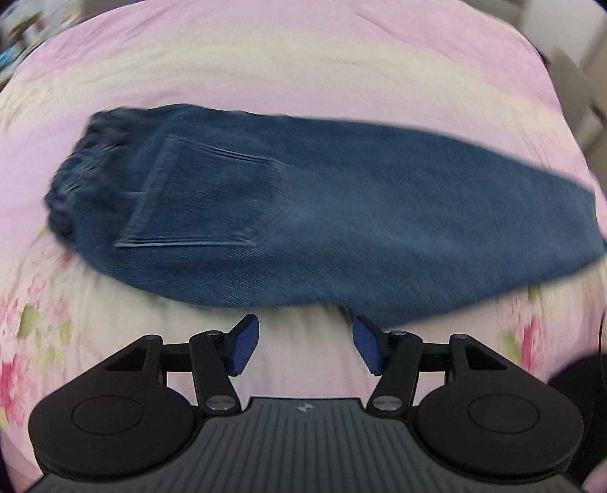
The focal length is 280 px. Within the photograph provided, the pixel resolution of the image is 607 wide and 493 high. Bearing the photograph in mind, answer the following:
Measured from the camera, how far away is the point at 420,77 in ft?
1.442

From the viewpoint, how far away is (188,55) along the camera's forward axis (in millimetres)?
352

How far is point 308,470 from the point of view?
42 millimetres

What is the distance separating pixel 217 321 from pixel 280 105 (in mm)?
279

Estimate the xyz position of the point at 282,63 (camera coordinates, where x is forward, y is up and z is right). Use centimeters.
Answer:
(38.2, 30.7, -3.9)

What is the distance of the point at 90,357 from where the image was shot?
18.3 cm

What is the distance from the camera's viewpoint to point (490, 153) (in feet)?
1.211

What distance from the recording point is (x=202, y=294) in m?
0.217

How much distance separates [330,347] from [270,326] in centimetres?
5.3

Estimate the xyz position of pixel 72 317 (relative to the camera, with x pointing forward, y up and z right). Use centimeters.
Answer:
(19.4, -6.1, -22.0)

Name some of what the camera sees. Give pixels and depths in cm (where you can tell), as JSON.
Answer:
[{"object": "pink bedsheet", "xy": [304, 49], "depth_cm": 41.3}, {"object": "back pocket", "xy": [213, 197]}, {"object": "elastic waistband", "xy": [76, 171], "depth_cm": 19.1}]

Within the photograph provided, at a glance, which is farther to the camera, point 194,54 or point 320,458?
point 194,54

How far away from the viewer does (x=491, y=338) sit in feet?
0.846

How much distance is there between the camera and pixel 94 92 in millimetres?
297

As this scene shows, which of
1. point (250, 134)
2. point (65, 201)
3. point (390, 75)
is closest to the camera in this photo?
point (65, 201)

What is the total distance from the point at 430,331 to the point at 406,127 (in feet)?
0.862

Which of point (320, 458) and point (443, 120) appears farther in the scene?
point (443, 120)

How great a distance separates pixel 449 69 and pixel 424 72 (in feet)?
0.346
